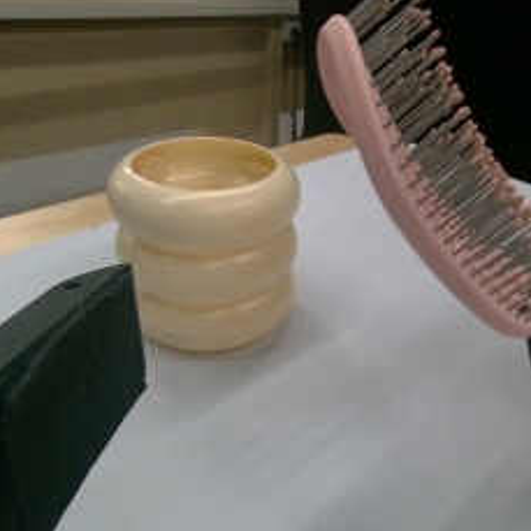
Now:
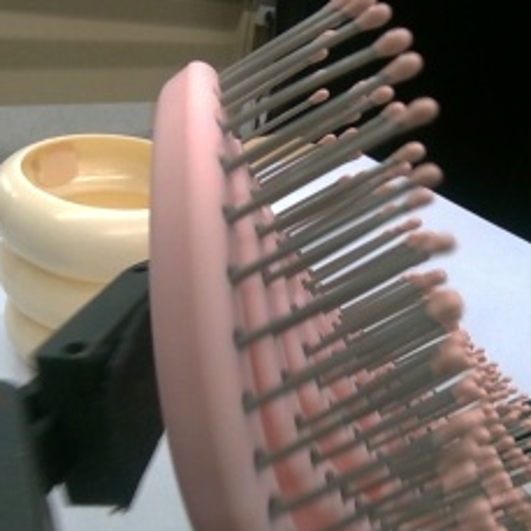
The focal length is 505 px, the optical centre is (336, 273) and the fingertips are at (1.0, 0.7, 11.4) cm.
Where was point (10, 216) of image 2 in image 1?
[128, 207]
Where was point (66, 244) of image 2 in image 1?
[174, 224]
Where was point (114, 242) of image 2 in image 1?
[211, 218]
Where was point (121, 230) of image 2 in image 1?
[215, 207]
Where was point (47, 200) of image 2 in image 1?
[155, 189]
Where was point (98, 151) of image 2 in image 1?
[184, 154]
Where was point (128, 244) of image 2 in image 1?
[221, 218]
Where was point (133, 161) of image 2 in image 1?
[212, 159]
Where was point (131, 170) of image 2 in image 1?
[211, 167]
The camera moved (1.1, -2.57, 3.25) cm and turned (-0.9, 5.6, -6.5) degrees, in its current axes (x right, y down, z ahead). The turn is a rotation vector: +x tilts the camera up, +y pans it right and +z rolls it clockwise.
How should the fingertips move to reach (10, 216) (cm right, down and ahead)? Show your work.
Same point in image 1: (128, 207)
Lens distortion: small
Without the rotation = (128, 207) rotated by (0.9, -5.6, 6.5) degrees = (77, 169)
Disparity in x = 77 − 10 = 67 px
Pixels from centre = 77 − 336 = -259 px
Depth = (focal length × move right − pixels from centre × move ahead) ÷ disparity = (505 × 1.1 − (-259) × 3.25) ÷ 67 = (555.5 − (-841.75)) ÷ 67 = 1397.25 ÷ 67 = 20.9 cm
Right of the camera = (x − centre x) × depth ÷ focal length = (10 − 336) × 20.9 ÷ 505 = -13.5 cm
Down from the camera = (y − centre y) × depth ÷ focal length = (216 − 273) × 20.9 ÷ 505 = -2.4 cm
Offset = (right, down, depth) − fingertips = (-13.5, -2.4, 20.9) − (1.0, 0.7, 11.4) = (-14.5, -3.1, 9.5) cm
Would the fingertips close on that exact spot? no
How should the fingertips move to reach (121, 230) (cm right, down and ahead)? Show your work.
Same point in image 1: (215, 207)
Lens distortion: small
Without the rotation = (215, 207) rotated by (0.9, -5.6, 6.5) degrees = (170, 180)
Disparity in y = 180 − 230 = -50 px
Pixels from centre = 180 − 273 = -93 px
Depth = (focal length × move down − pixels from centre × move ahead) ÷ disparity = (505 × (-2.57) − (-93) × 3.25) ÷ (-50) = (-1297.85 − (-302.25)) ÷ (-50) = -995.6 ÷ (-50) = 19.9 cm
Right of the camera = (x − centre x) × depth ÷ focal length = (121 − 336) × 19.9 ÷ 505 = -8.5 cm
Down from the camera = (y − centre y) × depth ÷ focal length = (230 − 273) × 19.9 ÷ 505 = -1.7 cm
Offset = (right, down, depth) − fingertips = (-8.5, -1.7, 19.9) − (1.0, 0.7, 11.4) = (-9.5, -2.4, 8.5) cm
Would the fingertips close on that exact spot? no
